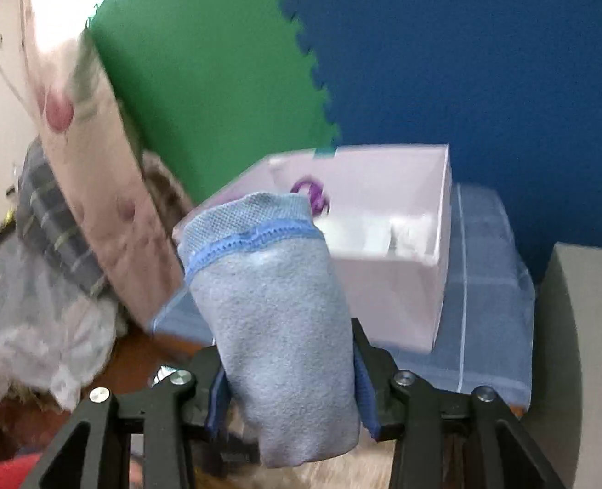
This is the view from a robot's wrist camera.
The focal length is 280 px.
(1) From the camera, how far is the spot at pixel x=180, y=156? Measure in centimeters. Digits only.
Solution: 77.5
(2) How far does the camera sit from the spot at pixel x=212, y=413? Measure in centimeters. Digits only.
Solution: 6.4
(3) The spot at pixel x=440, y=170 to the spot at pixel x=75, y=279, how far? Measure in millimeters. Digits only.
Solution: 1117
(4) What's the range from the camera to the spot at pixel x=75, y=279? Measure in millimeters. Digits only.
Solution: 780
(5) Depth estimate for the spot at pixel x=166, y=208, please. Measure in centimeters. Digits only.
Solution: 85.3
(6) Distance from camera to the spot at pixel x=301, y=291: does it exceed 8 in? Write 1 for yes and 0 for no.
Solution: 0
